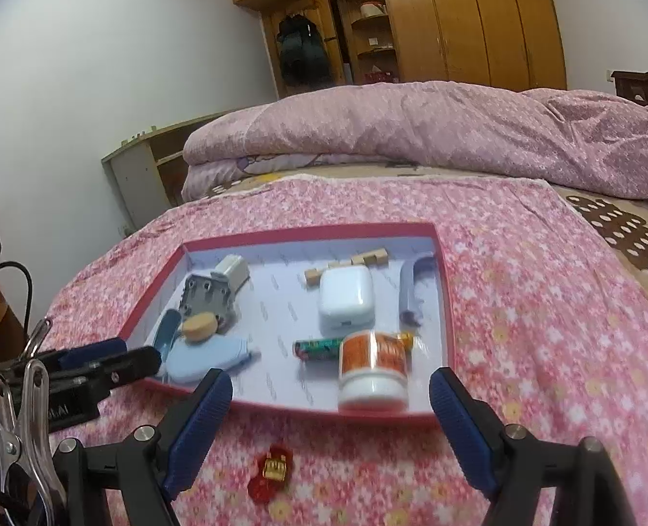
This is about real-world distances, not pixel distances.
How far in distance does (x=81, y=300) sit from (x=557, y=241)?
646mm

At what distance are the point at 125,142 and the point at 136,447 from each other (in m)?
1.762

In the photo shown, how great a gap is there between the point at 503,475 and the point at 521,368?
0.139m

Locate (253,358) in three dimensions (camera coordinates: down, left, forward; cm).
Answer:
(7.3, 5.4, 21.7)

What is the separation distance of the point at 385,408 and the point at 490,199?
0.385m

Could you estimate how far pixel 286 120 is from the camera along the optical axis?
2.414 feet

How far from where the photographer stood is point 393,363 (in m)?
0.151

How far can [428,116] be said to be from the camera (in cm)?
61.2

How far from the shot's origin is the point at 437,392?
9.8cm

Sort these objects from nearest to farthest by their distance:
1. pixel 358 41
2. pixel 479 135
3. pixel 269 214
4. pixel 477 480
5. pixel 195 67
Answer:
pixel 477 480 < pixel 269 214 < pixel 479 135 < pixel 195 67 < pixel 358 41

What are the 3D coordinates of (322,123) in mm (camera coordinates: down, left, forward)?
(-353, 7, 695)

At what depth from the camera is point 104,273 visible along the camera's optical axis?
1.366 ft

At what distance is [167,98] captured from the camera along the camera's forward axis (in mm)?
1629

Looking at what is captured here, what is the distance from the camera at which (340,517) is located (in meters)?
0.120

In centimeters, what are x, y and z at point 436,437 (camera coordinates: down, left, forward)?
(10.1, -6.6, 14.5)

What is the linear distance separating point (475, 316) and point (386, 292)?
0.075 m

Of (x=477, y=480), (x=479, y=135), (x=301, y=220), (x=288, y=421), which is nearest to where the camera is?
(x=477, y=480)

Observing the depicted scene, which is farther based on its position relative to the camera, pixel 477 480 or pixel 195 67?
pixel 195 67

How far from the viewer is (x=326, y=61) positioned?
257.1cm

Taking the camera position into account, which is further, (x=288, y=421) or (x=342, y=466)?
(x=288, y=421)

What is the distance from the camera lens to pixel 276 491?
0.138m

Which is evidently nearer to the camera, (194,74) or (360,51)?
(194,74)

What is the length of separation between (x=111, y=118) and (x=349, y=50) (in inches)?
98.03
